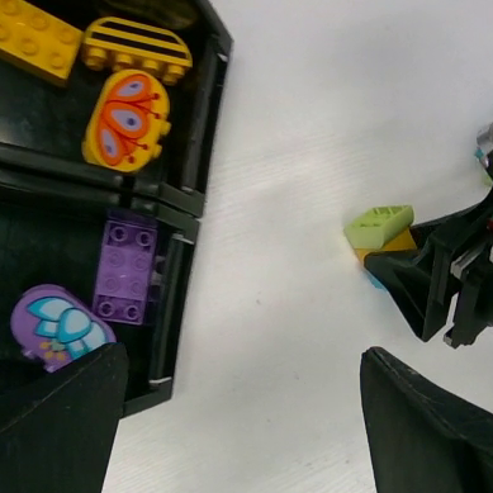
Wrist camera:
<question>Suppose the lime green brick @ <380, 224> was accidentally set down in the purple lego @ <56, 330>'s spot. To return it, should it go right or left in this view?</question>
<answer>Right.</answer>
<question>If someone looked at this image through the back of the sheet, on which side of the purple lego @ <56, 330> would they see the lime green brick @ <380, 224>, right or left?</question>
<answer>Left.</answer>
